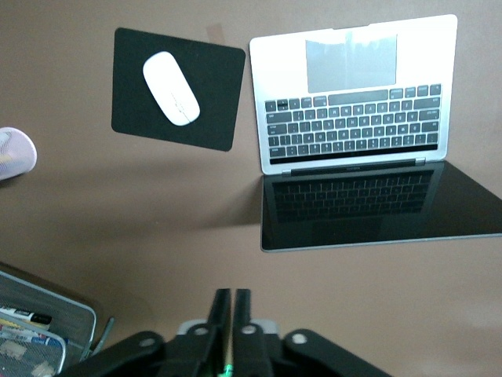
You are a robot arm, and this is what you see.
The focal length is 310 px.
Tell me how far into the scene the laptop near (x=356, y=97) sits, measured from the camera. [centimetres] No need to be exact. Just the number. 47
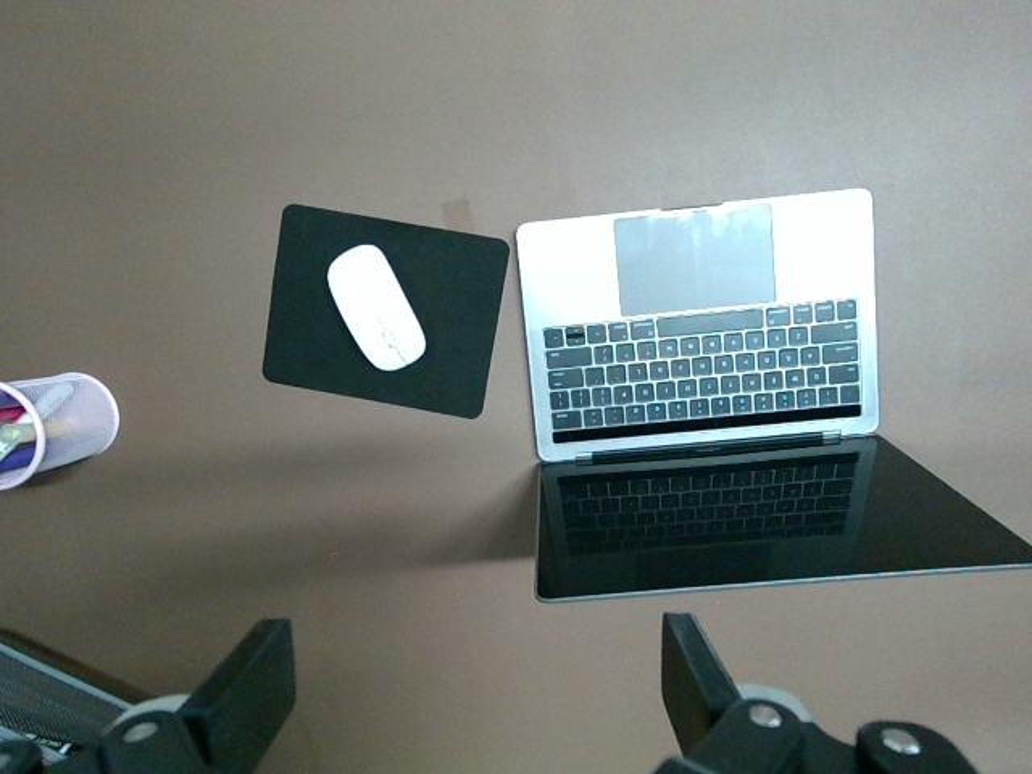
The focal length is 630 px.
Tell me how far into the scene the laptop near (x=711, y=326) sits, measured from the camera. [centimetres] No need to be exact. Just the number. 54
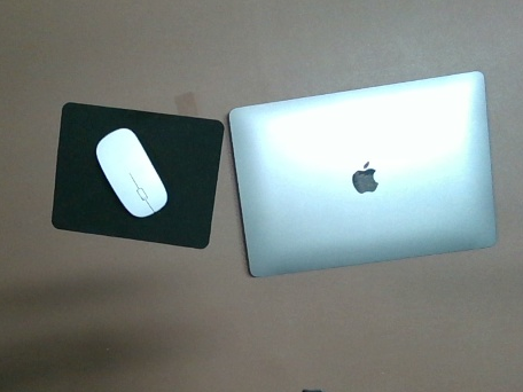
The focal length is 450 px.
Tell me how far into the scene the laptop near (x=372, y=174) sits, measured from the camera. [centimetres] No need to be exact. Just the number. 54
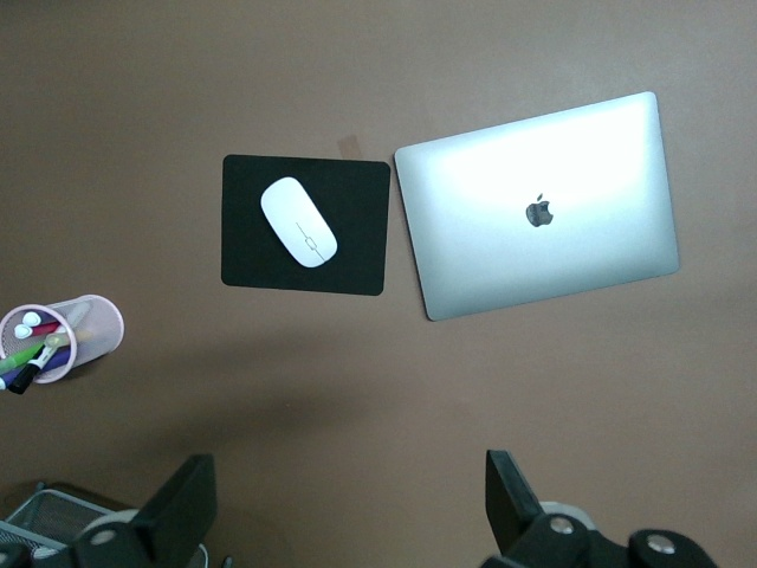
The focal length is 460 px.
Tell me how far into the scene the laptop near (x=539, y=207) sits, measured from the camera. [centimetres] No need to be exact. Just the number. 54
